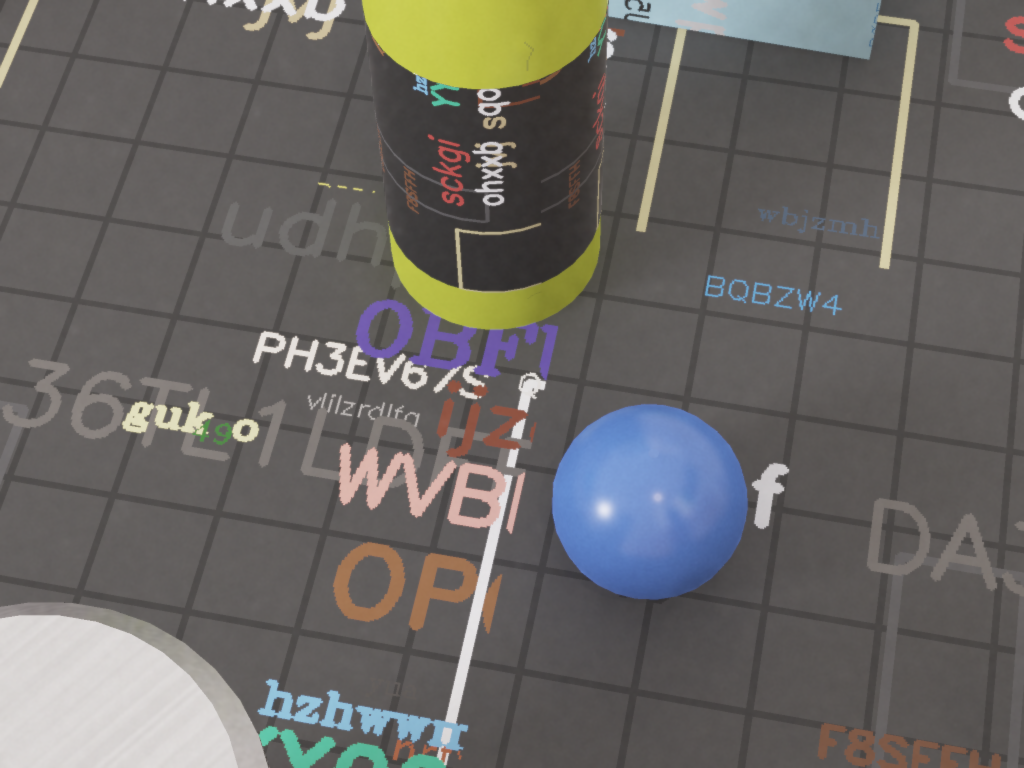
Question: Find the distance between the ball seen at (649,502) and the camera.
A: 58.1 centimetres
B: 87.2 centimetres
C: 38.6 centimetres
D: 25.7 centimetres
Answer: C

Question: Tell me how far into the scene point (230,760) sits, measured from the camera.
A: 6.4 centimetres
B: 59.7 centimetres
C: 13.5 centimetres
D: 28.4 centimetres
Answer: D

Question: What is the direct line distance between the ball seen at (649,502) and point (617,170)?
A: 7.7 centimetres
B: 11.7 centimetres
C: 5.1 centimetres
Answer: B

